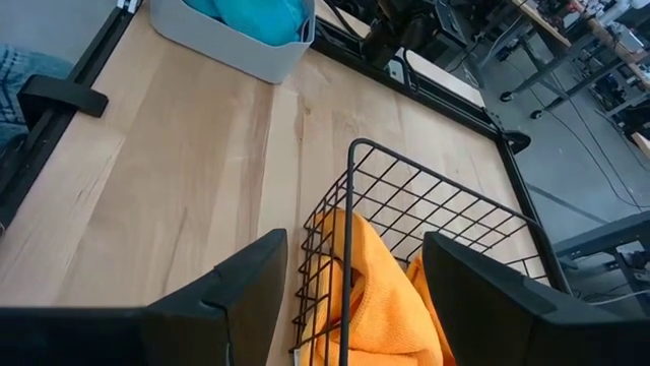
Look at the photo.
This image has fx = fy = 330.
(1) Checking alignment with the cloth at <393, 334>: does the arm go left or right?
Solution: Right
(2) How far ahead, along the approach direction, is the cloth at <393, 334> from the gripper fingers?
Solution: 9.9 centimetres
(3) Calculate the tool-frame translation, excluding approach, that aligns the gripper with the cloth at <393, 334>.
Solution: Right: 4.0 centimetres, down: 14.0 centimetres
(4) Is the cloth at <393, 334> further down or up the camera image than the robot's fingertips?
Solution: Down
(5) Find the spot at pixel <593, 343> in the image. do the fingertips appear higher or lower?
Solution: Higher
